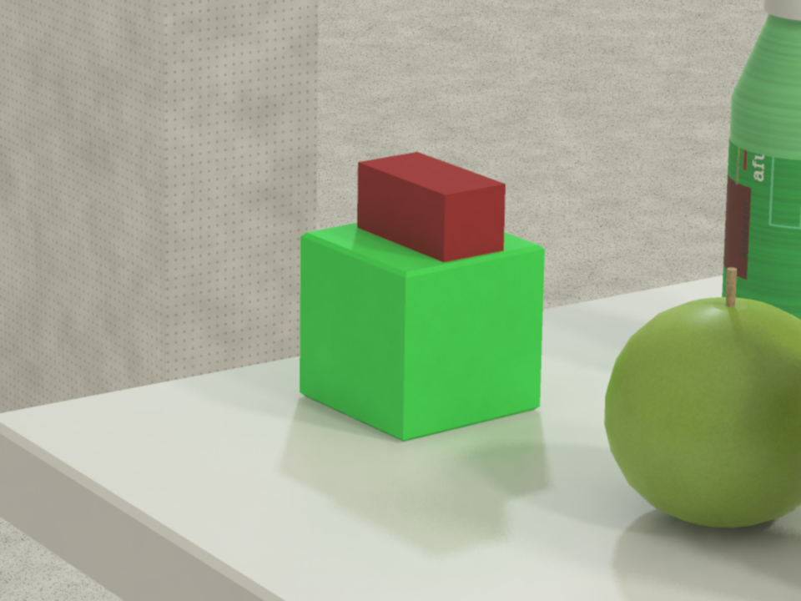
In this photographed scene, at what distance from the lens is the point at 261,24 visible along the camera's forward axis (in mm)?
3210

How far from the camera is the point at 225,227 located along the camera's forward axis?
3.25m

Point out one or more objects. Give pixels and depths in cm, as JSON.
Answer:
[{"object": "block", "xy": [430, 206], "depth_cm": 93.8}]

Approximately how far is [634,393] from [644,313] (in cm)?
20.1

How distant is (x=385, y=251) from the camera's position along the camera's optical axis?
0.95 meters

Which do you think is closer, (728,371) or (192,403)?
(728,371)

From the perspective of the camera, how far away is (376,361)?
37.21 inches

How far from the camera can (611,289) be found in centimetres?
411.2

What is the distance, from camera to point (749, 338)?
2.817 feet

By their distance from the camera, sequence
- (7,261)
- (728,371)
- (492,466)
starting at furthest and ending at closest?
1. (7,261)
2. (492,466)
3. (728,371)

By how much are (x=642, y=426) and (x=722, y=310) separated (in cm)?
3.8

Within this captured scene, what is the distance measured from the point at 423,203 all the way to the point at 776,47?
11.2 centimetres

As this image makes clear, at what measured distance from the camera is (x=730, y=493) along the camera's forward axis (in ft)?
2.81

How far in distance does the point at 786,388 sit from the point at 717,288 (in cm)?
23.7

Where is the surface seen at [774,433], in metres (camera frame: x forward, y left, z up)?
(0.852, -0.096, -0.034)

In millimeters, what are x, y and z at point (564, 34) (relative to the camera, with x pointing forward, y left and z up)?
(5466, -270, 438)

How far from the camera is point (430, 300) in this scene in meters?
0.93

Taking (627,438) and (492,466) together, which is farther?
(492,466)
